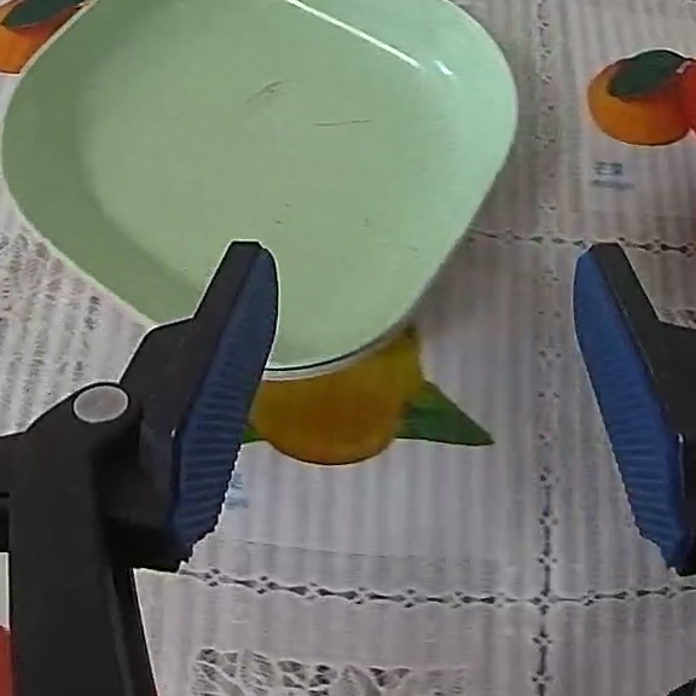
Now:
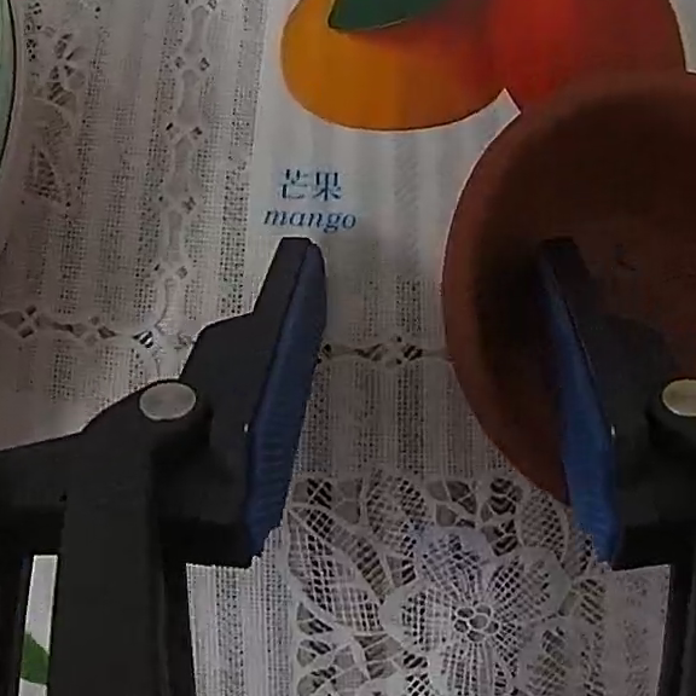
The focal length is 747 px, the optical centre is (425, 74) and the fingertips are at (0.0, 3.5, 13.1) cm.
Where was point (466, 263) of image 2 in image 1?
[690, 209]
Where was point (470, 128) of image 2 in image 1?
[679, 146]
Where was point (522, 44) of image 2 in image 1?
out of view
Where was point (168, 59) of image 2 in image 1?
[532, 106]
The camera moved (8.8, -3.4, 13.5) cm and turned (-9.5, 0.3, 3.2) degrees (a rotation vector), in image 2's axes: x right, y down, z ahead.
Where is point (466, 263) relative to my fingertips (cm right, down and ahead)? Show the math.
In image 1: (690, 209)
Lens distortion: too large to triangulate
Depth by eye ≈ 10.0 cm
Right of the camera = (x − centre x) × depth ÷ focal length = (466 − 425) × 10.0 ÷ 747 = 0.5 cm
Down from the camera = (y − centre y) × depth ÷ focal length = (263 − 74) × 10.0 ÷ 747 = 2.5 cm
From the fingertips = (right, down, depth) − fingertips = (0.5, 2.5, 10.0) − (0.0, 3.5, 13.1) = (0.5, -1.0, -3.1) cm
Between the fingers? maybe
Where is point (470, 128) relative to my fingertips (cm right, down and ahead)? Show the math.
In image 1: (679, 146)
Lens distortion: too large to triangulate
Depth by eye ≈ 14.2 cm
Right of the camera = (x − centre x) × depth ÷ focal length = (470 − 425) × 14.2 ÷ 747 = 0.9 cm
Down from the camera = (y − centre y) × depth ÷ focal length = (128 − 74) × 14.2 ÷ 747 = 1.0 cm
From the fingertips = (right, down, depth) − fingertips = (0.9, 1.0, 14.2) − (0.0, 3.5, 13.1) = (0.9, -2.5, 1.1) cm
Between the fingers? no
